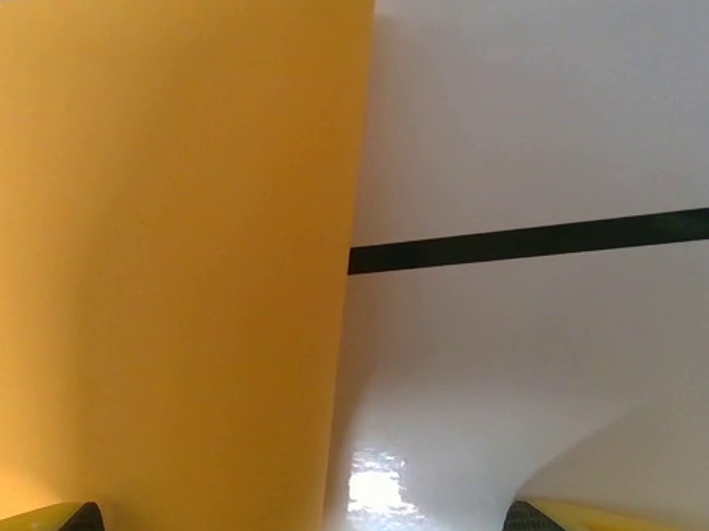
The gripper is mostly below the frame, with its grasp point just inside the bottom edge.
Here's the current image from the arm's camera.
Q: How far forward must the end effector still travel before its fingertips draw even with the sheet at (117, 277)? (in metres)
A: Around 0.019m to go.
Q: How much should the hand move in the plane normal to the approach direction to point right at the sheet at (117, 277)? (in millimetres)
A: Shift 30mm left and 35mm up.
